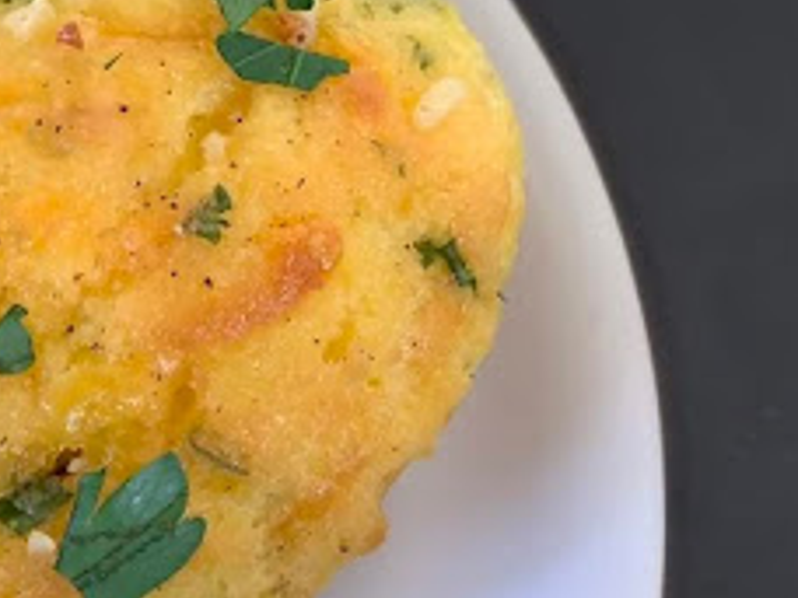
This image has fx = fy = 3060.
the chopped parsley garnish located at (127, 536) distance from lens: 21.2 cm.
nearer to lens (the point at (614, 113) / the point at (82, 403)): The point at (82, 403).
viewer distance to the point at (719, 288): 24.0 cm.
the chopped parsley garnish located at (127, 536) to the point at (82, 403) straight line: 1.0 cm.
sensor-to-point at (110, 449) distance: 21.4 cm.
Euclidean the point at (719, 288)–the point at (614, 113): 1.9 cm.
